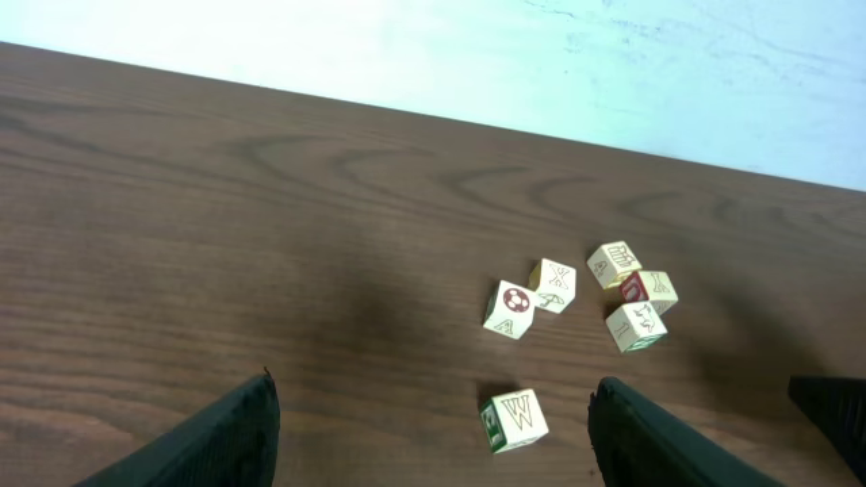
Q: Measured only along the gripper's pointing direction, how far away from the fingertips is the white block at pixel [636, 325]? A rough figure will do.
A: 8 inches
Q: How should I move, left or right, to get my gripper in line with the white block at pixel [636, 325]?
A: right
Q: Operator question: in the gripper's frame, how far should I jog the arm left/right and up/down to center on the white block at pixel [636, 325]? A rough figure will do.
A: right: 6 inches and down: 5 inches
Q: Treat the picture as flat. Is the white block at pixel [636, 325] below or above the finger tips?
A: above
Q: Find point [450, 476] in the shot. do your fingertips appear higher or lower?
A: higher
